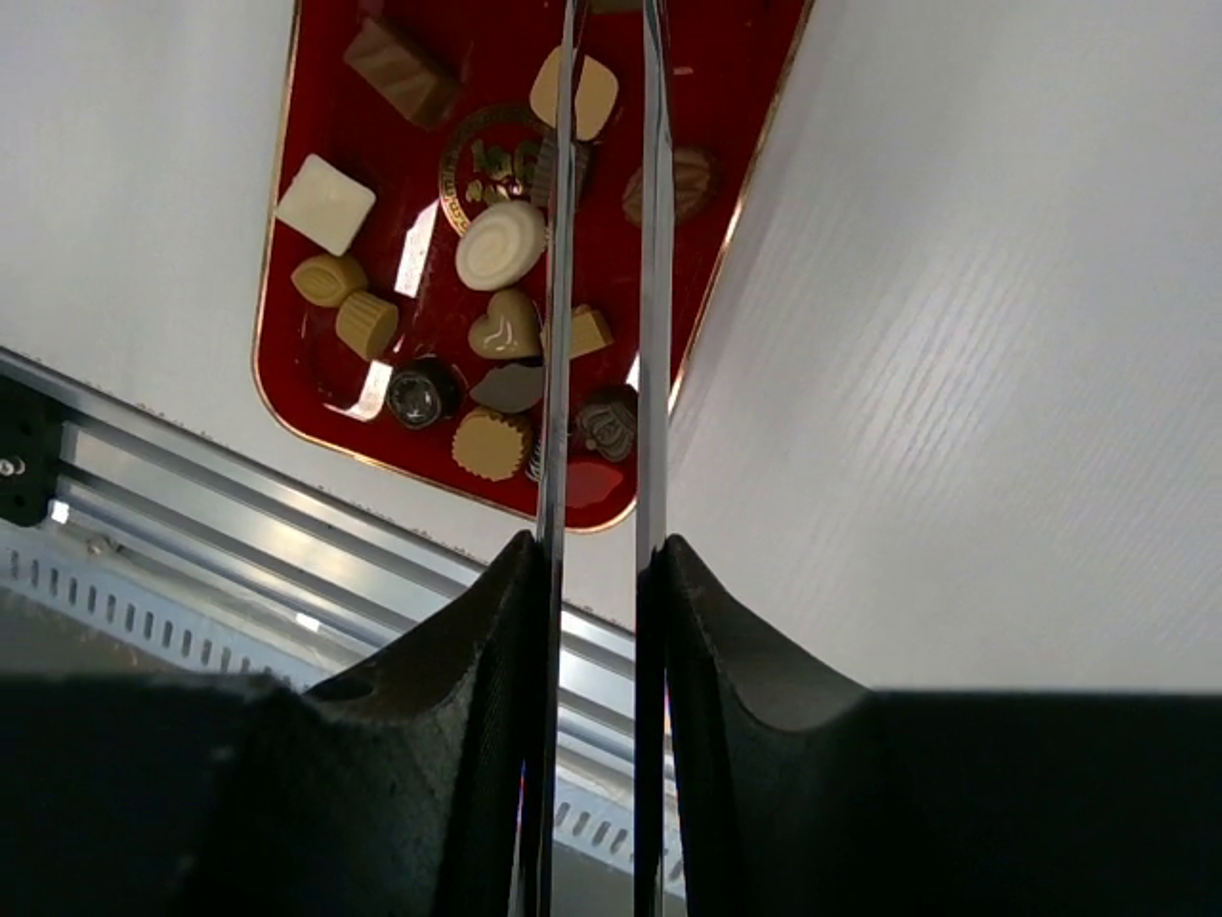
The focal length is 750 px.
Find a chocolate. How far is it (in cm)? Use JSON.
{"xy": [422, 392], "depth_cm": 29.6}
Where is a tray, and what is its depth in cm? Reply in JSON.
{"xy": [440, 176], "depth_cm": 28.0}
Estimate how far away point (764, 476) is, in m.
0.30
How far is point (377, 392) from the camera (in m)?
0.31
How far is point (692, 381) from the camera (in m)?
0.29
